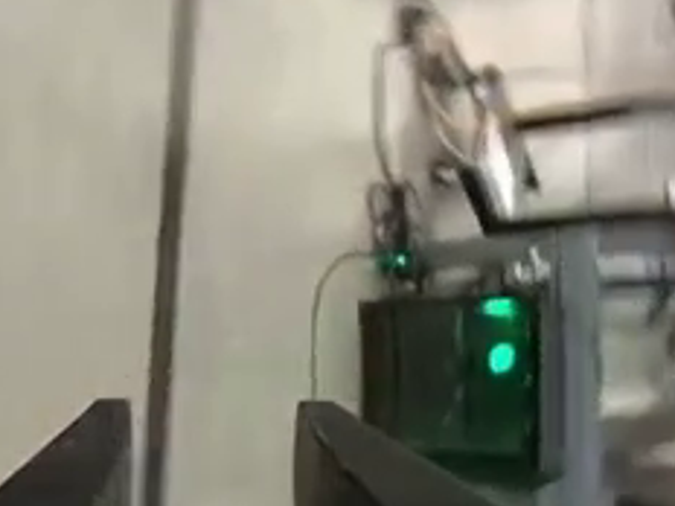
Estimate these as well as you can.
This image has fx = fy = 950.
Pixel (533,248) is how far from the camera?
288 centimeters
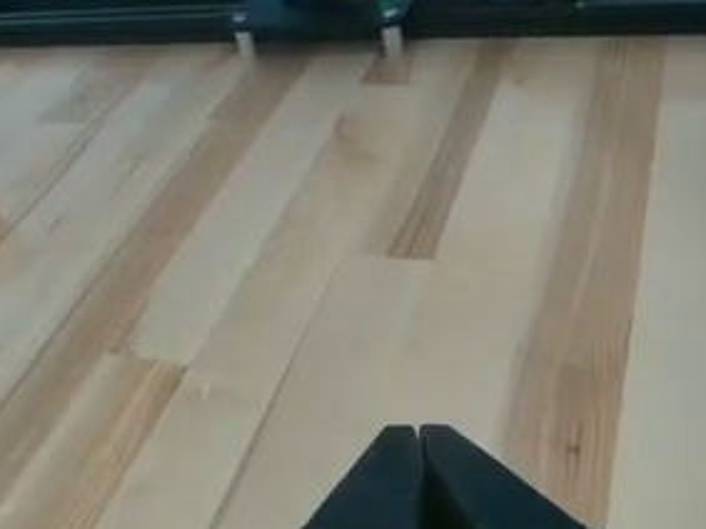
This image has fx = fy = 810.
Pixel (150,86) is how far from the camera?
57 centimeters
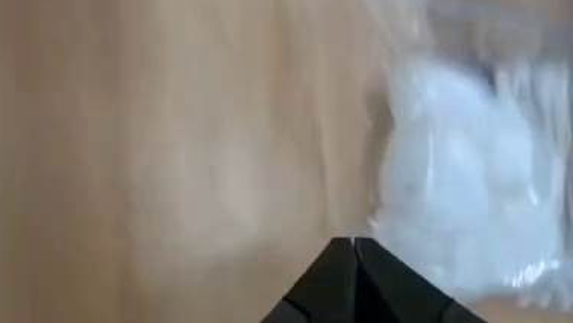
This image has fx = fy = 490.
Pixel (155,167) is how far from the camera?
12 centimeters
